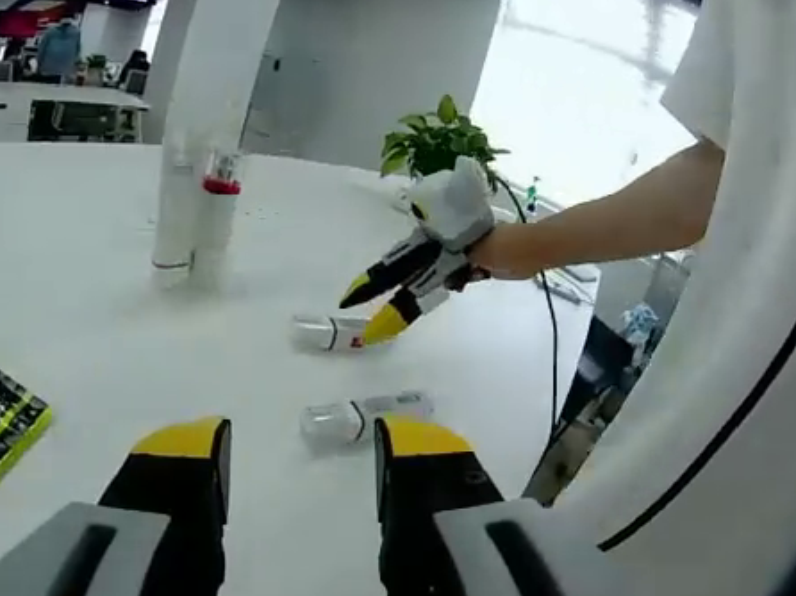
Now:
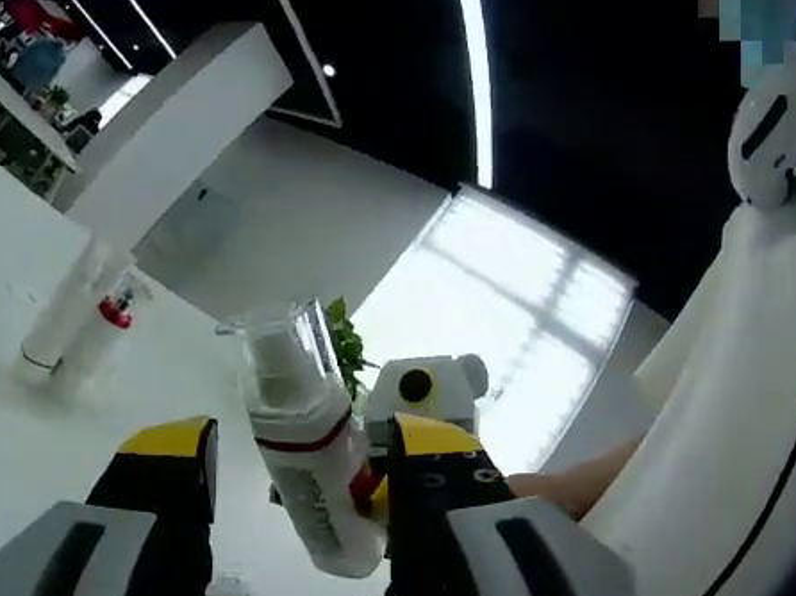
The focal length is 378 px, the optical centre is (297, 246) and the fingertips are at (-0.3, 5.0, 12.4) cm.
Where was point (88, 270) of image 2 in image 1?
[176, 159]
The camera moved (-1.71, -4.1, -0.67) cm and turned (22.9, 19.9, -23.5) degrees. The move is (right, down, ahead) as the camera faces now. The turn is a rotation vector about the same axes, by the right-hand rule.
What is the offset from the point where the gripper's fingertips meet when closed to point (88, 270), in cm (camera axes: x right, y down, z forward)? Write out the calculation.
Match in image 1: (176, 159)
Lens distortion: too large to triangulate
Estimated depth ≈ 31.2 cm
Right of the camera ≈ -19.4 cm
Down from the camera ≈ 2.2 cm
From the fingertips = (right, down, depth) − fingertips = (-19.4, 2.2, 31.2) − (-0.3, 5.0, 12.4) = (-19.1, -2.8, 18.8) cm
Between the fingers? no
